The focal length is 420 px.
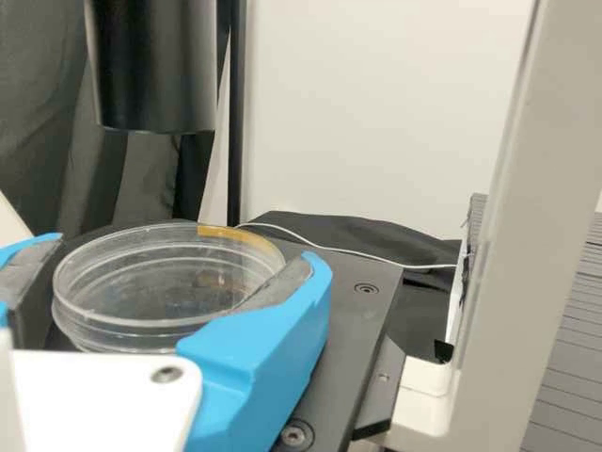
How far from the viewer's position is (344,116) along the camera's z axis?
88.2 cm

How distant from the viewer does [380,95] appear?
0.84m

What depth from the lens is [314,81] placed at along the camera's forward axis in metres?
0.88

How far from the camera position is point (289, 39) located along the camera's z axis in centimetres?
86.5

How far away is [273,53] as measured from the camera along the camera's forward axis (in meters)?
0.89

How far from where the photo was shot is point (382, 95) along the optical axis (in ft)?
2.74

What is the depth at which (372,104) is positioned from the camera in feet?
2.79

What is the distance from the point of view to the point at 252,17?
87.5cm

